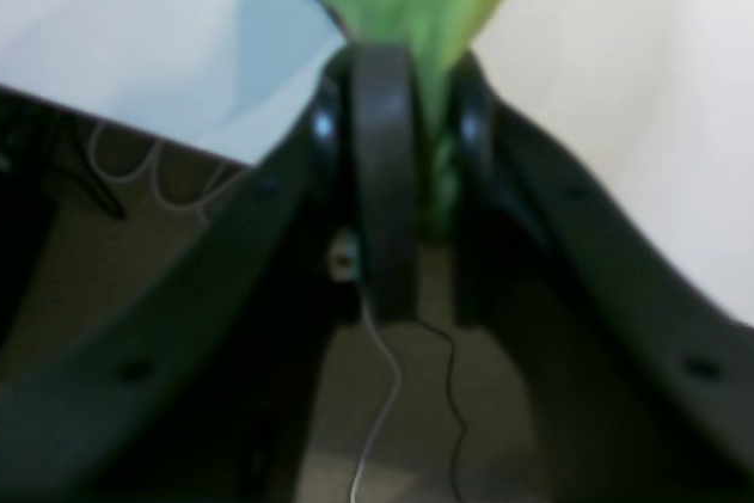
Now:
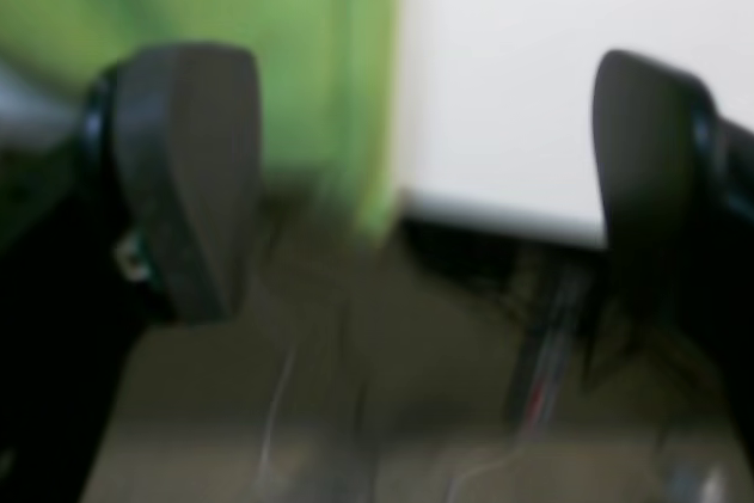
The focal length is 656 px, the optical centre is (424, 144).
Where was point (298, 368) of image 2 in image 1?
[404, 395]
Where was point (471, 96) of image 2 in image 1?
[720, 169]
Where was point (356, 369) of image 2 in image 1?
[461, 407]
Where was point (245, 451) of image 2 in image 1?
[342, 467]
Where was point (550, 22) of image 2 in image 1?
out of view
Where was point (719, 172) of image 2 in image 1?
on the gripper
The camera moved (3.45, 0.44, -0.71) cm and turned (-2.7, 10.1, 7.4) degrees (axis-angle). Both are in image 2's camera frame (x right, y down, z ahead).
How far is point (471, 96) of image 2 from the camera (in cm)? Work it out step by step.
Same point in image 1: (720, 169)
Lens distortion: small
Without the rotation = (720, 169) rotated by (2.7, -10.1, -7.4) degrees = (589, 109)
Disparity in x = 589 - 471 = 118 px
Pixels from centre = 589 - 424 = 165 px
Depth = (focal length * move right - pixels from centre * move ahead) / disparity = (656 * 3.45 - 165 * (-0.71)) / 118 = (2263.2 - (-117.15)) / 118 = 2380.35 / 118 = 20.2 cm
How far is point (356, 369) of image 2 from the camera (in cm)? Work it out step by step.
Same point in image 1: (461, 407)
Lens distortion: small
Without the rotation = (461, 407) rotated by (2.7, -10.1, -7.4) degrees = (377, 373)
Disparity in x = 377 - 356 = 21 px
Pixels from centre = 377 - 424 = -47 px
Depth = (focal length * move right - pixels from centre * move ahead) / disparity = (656 * 3.45 - (-47) * (-0.71)) / 21 = (2263.2 - 33.37) / 21 = 2229.83 / 21 = 106.2 cm
